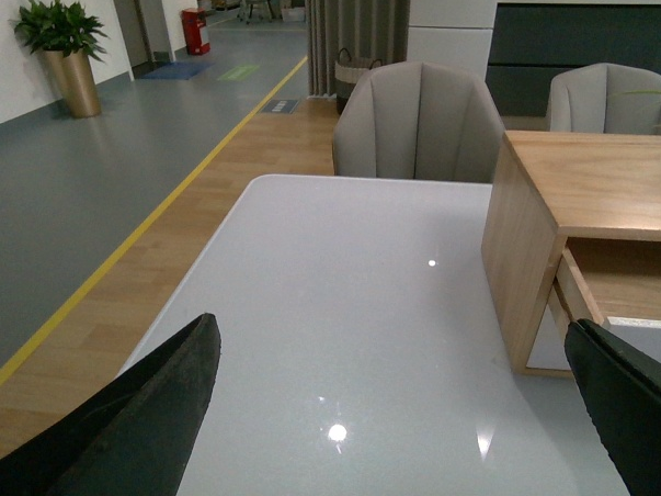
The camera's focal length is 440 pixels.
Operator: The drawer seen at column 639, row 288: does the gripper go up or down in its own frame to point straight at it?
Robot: Down
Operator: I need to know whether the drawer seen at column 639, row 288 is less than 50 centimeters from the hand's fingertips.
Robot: Yep
